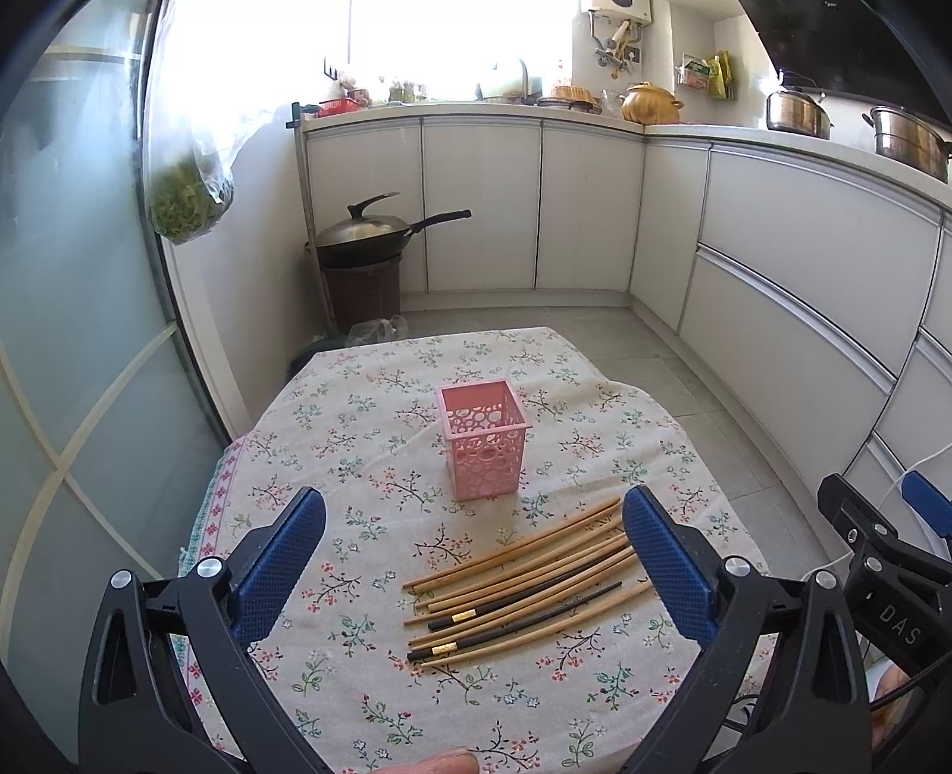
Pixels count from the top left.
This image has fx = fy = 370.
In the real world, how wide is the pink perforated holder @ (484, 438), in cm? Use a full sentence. Width-wise, the pink perforated holder @ (484, 438) comes in at 7.5cm.
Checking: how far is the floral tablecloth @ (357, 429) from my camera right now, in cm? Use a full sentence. The camera is separated from the floral tablecloth @ (357, 429) by 46.6cm.
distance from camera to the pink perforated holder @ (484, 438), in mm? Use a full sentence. From where the picture was taken, the pink perforated holder @ (484, 438) is about 326mm away.
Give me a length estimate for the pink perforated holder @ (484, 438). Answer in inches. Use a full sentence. End to end, the pink perforated holder @ (484, 438) spans about 4.8in.
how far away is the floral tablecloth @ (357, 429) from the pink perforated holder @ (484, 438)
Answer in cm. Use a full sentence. A straight line from the pink perforated holder @ (484, 438) to the floral tablecloth @ (357, 429) would be 21.5cm long.
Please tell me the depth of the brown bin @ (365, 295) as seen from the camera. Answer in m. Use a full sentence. In camera coordinates, the brown bin @ (365, 295) has a depth of 1.034m.
